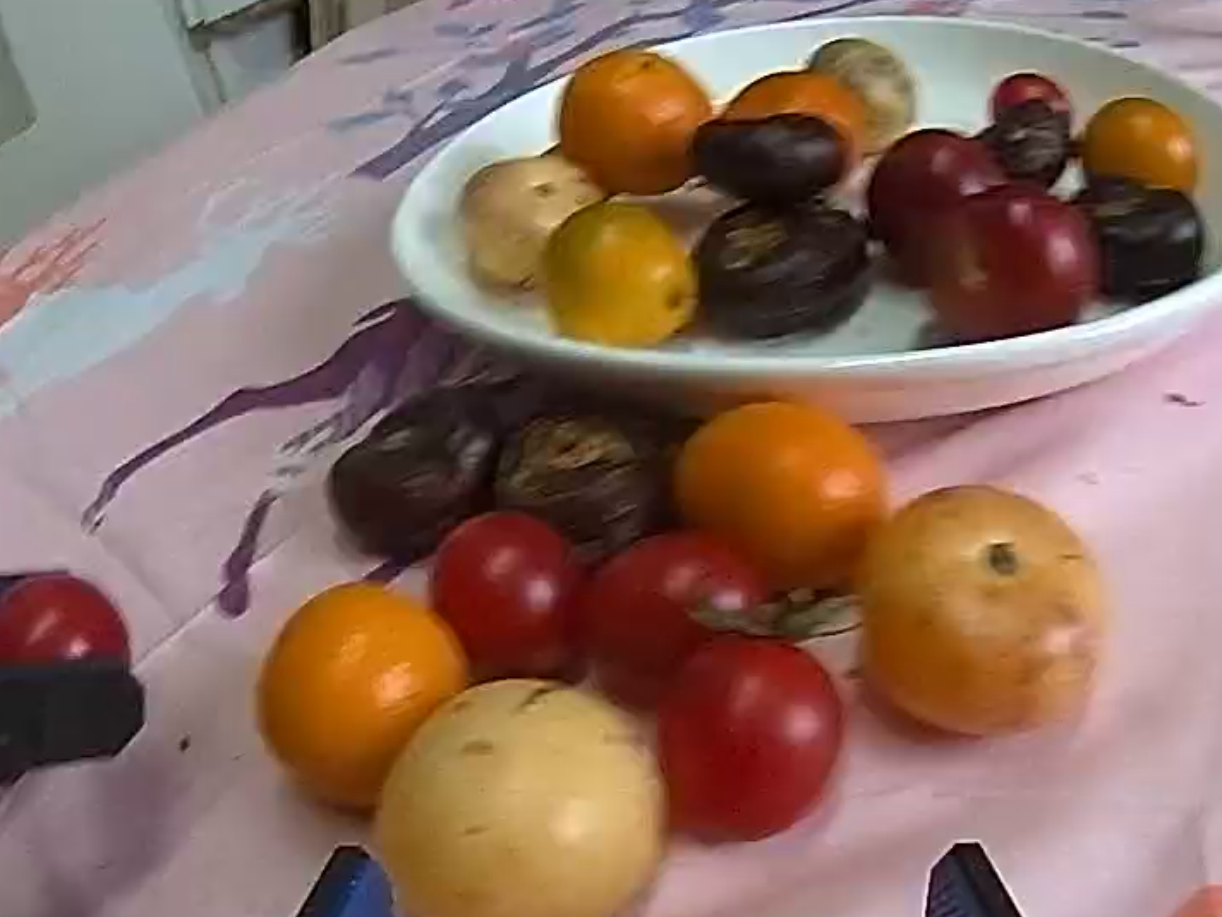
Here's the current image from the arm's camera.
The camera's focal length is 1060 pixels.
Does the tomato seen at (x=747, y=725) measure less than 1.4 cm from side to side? No
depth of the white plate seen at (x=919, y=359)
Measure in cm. Around 19.1 cm
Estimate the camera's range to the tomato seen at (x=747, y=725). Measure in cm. Around 15.4 cm
